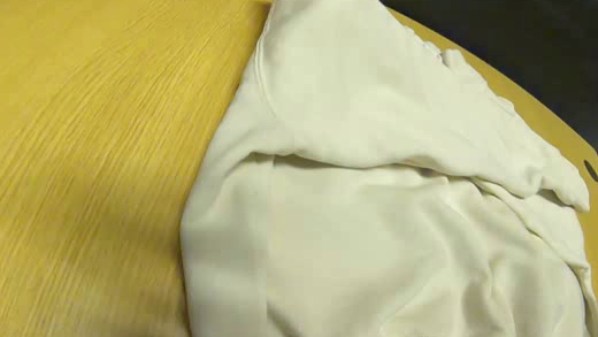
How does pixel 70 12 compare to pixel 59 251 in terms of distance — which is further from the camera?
pixel 70 12

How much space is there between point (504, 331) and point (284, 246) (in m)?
0.176

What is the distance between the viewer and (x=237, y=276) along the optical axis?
0.178 metres

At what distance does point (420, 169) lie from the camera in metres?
0.293

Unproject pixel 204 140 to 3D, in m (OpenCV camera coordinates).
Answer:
(-0.062, -0.022, 0.238)

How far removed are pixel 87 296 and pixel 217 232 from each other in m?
0.079

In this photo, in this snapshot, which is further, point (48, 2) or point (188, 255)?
point (48, 2)

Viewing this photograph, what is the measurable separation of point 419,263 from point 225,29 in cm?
29.3

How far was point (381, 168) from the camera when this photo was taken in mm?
276

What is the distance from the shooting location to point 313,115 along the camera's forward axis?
0.267 m

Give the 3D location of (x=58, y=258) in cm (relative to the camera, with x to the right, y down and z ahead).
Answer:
(-12.5, 4.7, 15.5)

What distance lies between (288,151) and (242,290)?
10.8 centimetres

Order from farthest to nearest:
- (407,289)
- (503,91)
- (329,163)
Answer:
(503,91) → (329,163) → (407,289)

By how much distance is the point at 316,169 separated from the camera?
0.832 feet

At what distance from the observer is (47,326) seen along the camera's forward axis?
13.2cm

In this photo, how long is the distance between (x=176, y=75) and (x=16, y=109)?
125 mm

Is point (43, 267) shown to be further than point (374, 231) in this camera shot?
No

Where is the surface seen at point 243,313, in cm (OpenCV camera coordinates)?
(-2.7, 8.0, 16.6)

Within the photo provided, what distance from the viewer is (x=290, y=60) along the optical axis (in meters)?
0.285

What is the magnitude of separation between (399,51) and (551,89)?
50.1 cm

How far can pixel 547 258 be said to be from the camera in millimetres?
278

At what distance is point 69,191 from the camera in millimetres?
180

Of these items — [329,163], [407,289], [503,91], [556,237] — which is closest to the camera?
[407,289]
